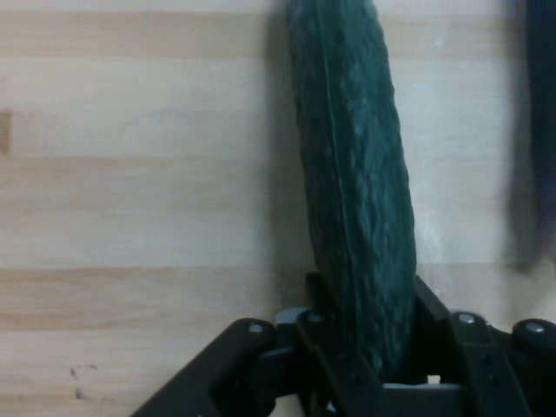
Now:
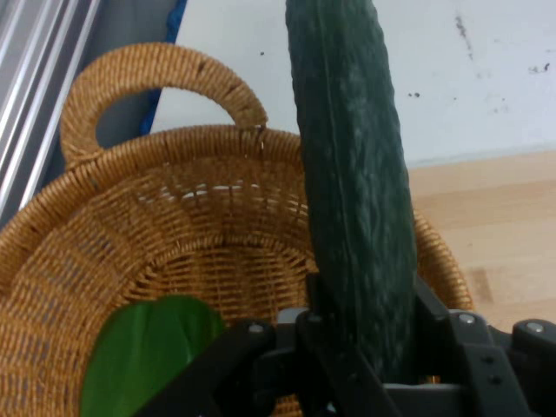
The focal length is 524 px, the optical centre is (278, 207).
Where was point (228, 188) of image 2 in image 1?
out of view
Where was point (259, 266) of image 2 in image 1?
out of view
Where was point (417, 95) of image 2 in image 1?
out of view
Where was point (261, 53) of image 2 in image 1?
out of view
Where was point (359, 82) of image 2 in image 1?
moved
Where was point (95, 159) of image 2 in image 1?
out of view
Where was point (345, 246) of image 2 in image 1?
moved
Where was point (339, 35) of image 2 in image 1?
moved
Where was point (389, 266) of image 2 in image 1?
moved
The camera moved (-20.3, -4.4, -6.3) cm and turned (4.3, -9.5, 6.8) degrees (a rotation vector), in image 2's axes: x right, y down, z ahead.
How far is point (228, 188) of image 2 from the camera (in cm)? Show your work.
Match in image 1: out of view, so can't triangulate
Depth ≈ 31.8 cm
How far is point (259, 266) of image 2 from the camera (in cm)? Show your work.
Match in image 1: out of view, so can't triangulate
Depth ≈ 32.6 cm
